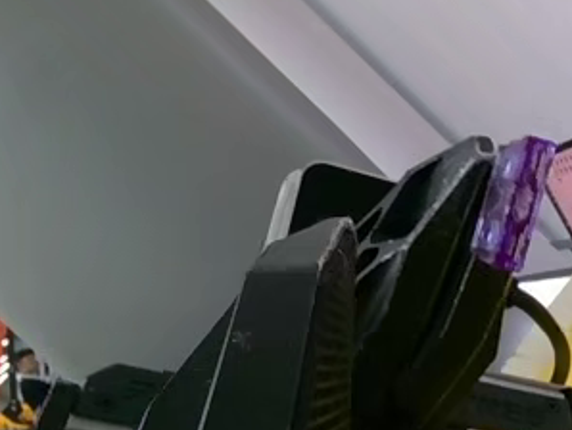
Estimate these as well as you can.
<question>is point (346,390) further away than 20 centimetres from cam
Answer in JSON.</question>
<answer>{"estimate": false}</answer>
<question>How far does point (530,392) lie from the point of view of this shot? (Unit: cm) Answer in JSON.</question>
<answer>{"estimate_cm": 16.5}</answer>
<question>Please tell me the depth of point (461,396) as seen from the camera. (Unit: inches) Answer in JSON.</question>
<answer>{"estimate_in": 5.1}</answer>
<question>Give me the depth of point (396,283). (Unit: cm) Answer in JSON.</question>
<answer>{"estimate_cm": 11.3}</answer>
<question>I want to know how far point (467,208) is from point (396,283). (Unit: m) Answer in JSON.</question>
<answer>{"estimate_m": 0.016}</answer>
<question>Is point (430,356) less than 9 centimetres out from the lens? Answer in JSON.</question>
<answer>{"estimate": false}</answer>
